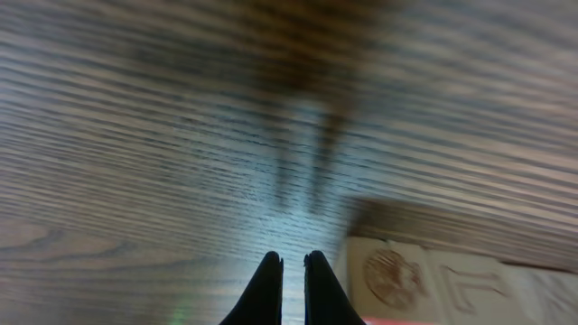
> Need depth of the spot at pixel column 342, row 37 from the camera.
Around 2.6 inches.
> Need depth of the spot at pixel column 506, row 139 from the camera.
Around 3.1 inches.
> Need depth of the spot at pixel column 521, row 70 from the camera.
Around 2.7 inches.
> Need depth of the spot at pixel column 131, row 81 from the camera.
Around 3.1 inches.
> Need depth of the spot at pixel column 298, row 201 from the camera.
Around 4.0 inches.
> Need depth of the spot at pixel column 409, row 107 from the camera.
Around 3.0 inches.
